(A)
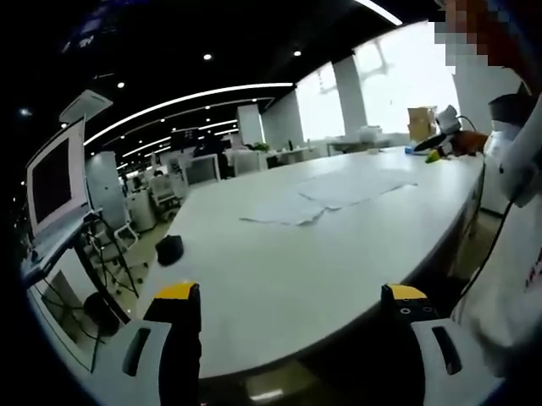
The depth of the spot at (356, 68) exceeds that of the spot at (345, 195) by 190.9 cm.
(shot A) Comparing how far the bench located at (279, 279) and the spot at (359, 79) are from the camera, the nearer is the bench located at (279, 279).
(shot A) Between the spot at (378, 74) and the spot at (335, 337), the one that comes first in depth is the spot at (335, 337).
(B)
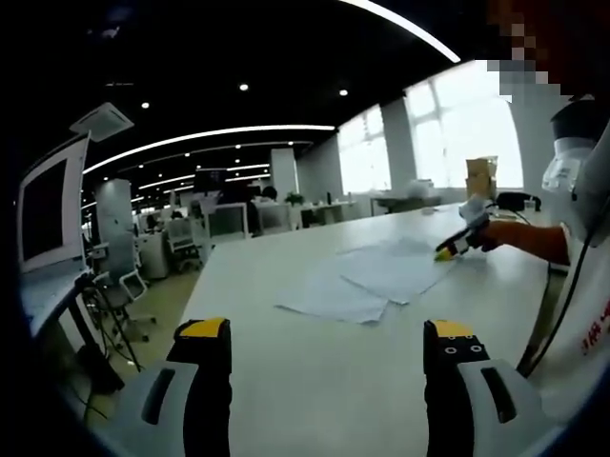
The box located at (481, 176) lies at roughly 129.5 cm from the camera.
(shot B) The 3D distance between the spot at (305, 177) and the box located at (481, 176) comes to 617.4 cm.
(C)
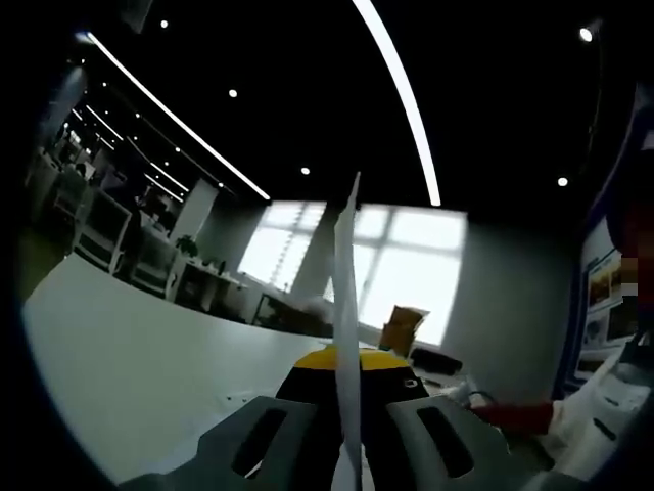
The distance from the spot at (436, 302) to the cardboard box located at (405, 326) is 100.3 cm.
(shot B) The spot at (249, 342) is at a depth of 24.9 cm.
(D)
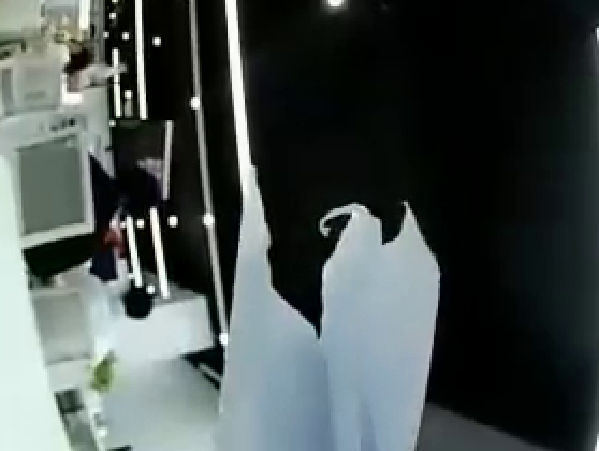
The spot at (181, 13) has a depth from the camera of 588.8 cm.
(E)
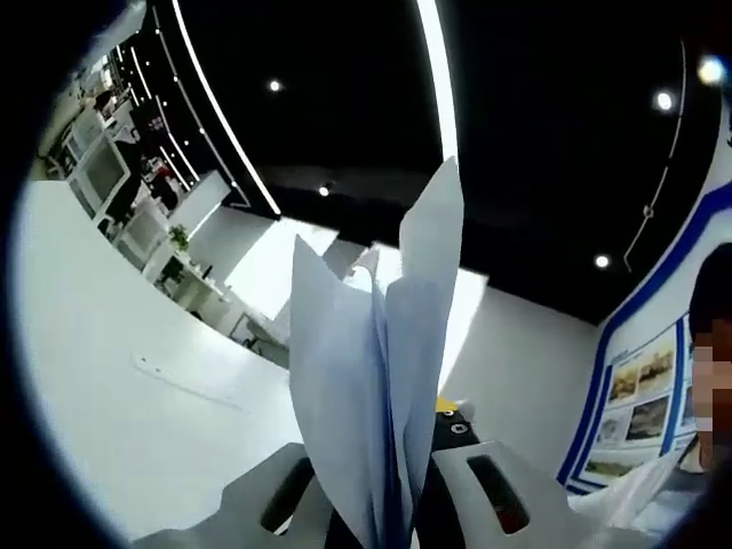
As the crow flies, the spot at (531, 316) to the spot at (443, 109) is 232.8 cm.
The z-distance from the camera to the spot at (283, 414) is 57.1 cm.
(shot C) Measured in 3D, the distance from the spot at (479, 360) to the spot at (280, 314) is 270.6 cm.
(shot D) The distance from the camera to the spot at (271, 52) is 392.5 cm.
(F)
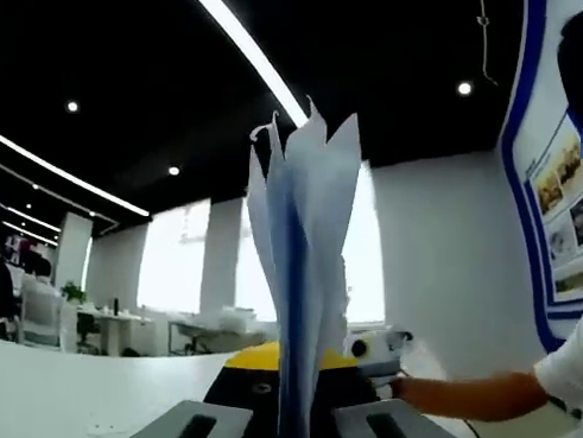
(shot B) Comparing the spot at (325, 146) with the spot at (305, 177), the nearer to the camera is the spot at (325, 146).
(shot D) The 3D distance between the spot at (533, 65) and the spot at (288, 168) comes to 236.6 cm.
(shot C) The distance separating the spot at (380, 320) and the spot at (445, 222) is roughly 159.5 cm.
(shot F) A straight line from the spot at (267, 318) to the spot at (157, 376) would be 214.4 cm long.
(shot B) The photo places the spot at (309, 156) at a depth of 651.1 cm.
